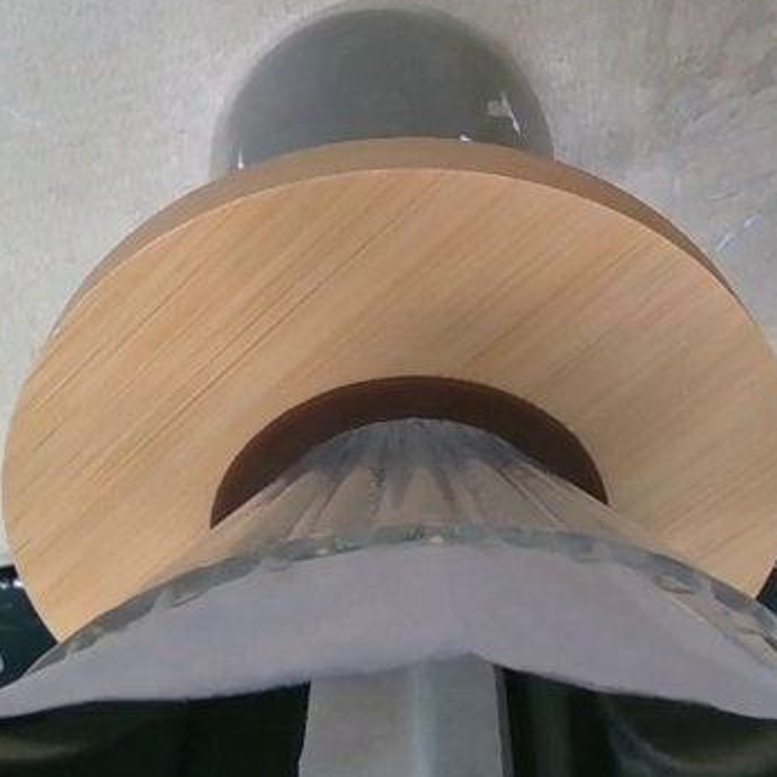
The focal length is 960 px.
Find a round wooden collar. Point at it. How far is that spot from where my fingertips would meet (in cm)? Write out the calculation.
Where the fingertips would meet: at (421, 531), depth ≈ 14.8 cm
Round wooden collar: at (382, 260), depth ≈ 12.0 cm
Ahead = object depth - fingertip depth = 12.0 - 14.8 = -2.8 cm
Right of the fingertips ≈ -0.3 cm
Down from the fingertips ≈ -3.9 cm
Straight-line distance = √(ahead² + right² + down²) = √((-2.8)² + (-0.3)² + (-3.9)²) = 4.8 cm
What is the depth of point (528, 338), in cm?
12.9
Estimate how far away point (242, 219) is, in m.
0.12
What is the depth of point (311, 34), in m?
0.24
